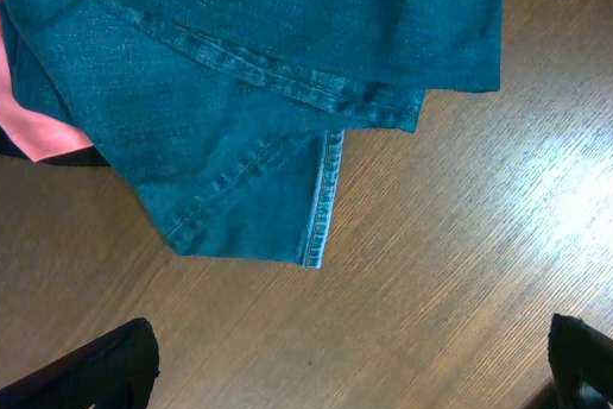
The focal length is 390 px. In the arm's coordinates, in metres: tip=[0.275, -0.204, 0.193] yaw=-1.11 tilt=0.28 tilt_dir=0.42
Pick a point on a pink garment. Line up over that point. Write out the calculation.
Pink garment: at (46, 139)
Going straight down, the gripper lands at: (338, 206)
Offset right in the image ~ -0.182 m
Offset up in the image ~ 0.050 m
Image right, in the arm's axes = (cos(yaw), sin(yaw)) = (cos(-1.11), sin(-1.11)) = (0.445, -0.896)
Image up, in the arm's axes = (-sin(yaw), cos(yaw)) = (0.896, 0.445)
Move = offset right * image right + offset up * image up = -0.182 * (0.445, -0.896) + 0.050 * (0.896, 0.445) = (-0.036, 0.185) m
Goal = tip + move = (0.275, -0.204) + (-0.036, 0.185) = (0.239, -0.019) m
Length of the move = sqrt((-0.036)**2 + 0.185**2) = 0.188 m
Lined up to begin with (within 0.02 m)? 0.188 >= 0.02, so no
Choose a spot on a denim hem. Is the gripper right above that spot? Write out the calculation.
Denim hem: at (321, 218)
Going straight down, the gripper lands at: (338, 206)
Offset right in the image ~ -0.013 m
Offset up in the image ~ -0.008 m
Image right, in the arm's axes = (cos(yaw), sin(yaw)) = (cos(-1.11), sin(-1.11)) = (0.445, -0.896)
Image up, in the arm's axes = (-sin(yaw), cos(yaw)) = (0.896, 0.445)
Move = offset right * image right + offset up * image up = -0.013 * (0.445, -0.896) + (-0.008) * (0.896, 0.445) = (-0.013, 0.008) m
Goal = tip + move = (0.275, -0.204) + (-0.013, 0.008) = (0.262, -0.196) m
Length of the move = sqrt((-0.013)**2 + 0.008**2) = 0.015 m
Lined up (within 0.02 m)? 0.015 < 0.02, so yes
